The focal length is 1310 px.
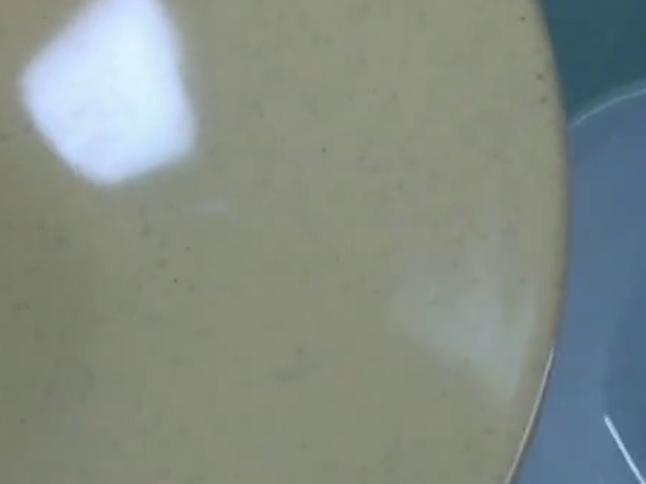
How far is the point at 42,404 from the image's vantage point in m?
0.25

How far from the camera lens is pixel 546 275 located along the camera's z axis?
190mm

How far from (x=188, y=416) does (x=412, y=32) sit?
0.08 meters

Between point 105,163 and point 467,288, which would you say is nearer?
point 467,288

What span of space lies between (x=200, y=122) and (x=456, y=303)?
0.08m

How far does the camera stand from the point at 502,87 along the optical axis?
0.675 ft

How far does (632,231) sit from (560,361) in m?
0.03

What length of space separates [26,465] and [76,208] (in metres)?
0.05

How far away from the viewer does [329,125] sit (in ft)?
0.77

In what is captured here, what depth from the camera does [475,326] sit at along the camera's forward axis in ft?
0.65

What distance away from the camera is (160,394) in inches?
9.60

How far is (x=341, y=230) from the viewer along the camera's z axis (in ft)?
0.76

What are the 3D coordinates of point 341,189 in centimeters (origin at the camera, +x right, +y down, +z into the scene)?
(0.3, -0.9, 23.2)

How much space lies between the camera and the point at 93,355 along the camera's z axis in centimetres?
25.8

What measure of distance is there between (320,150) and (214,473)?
0.06 meters

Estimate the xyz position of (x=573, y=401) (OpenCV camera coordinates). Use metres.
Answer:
(0.050, 0.032, 0.265)

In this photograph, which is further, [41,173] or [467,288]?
[41,173]

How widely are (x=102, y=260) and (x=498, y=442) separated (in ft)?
0.36

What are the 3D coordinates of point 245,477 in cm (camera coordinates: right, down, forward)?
(-1.3, 4.0, 21.8)

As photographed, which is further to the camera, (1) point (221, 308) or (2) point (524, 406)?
(1) point (221, 308)

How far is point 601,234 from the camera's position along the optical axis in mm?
271
